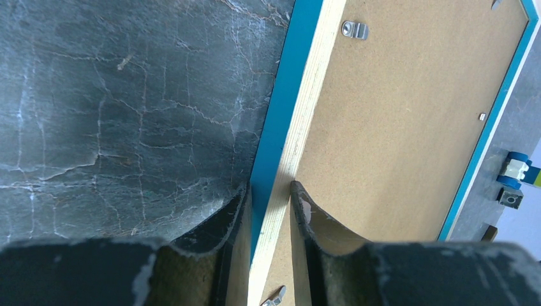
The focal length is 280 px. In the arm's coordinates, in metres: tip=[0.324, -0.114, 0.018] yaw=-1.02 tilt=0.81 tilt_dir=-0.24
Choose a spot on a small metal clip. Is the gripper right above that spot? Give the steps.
Small metal clip: at (354, 29)
Where the gripper would land: (271, 188)
Offset right in the image ~ 0.057 m
Offset up in the image ~ 0.081 m
Image right, in the arm's axes = (cos(yaw), sin(yaw)) = (cos(-1.02), sin(-1.02)) = (0.523, -0.852)
Image up, in the arm's axes = (-sin(yaw), cos(yaw)) = (0.852, 0.523)
Move = offset right * image right + offset up * image up = 0.057 * (0.523, -0.852) + 0.081 * (0.852, 0.523) = (0.099, -0.006) m
Goal = tip + move = (0.324, -0.114) + (0.099, -0.006) = (0.423, -0.120) m
Distance to move = sqrt(0.099**2 + (-0.006)**2) = 0.099 m
Lined up (within 0.02 m)? 0.099 >= 0.02, so no
